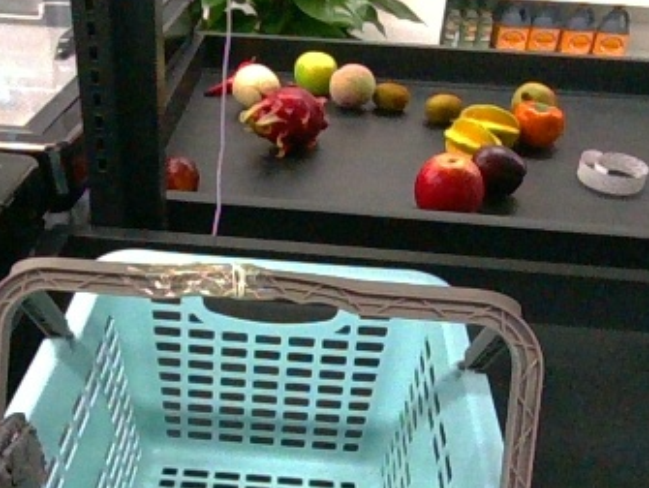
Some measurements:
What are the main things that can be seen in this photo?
A plastic basket, a black shelf holding assorted fruit, a roll of tape, some bottles and a leafy plant are in view.
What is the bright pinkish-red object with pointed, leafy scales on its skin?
It is a dragon fruit.
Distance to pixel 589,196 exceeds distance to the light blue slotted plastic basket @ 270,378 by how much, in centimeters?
~61 cm.
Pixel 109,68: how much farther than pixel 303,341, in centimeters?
~18 cm.
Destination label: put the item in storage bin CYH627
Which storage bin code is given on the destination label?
CYH627
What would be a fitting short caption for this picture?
Assorted fruit on a shelf behind an empty basket
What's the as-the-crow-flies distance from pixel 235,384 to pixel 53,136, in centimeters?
~45 cm.
